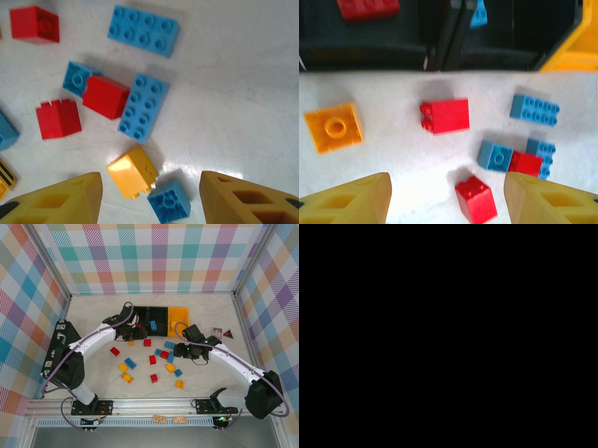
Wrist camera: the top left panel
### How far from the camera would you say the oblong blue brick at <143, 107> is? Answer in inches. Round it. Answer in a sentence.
The oblong blue brick at <143, 107> is at a depth of 7 inches.

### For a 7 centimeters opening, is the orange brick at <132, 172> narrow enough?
yes

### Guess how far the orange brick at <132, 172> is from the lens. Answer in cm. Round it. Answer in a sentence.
The orange brick at <132, 172> lies at roughly 18 centimeters from the camera.

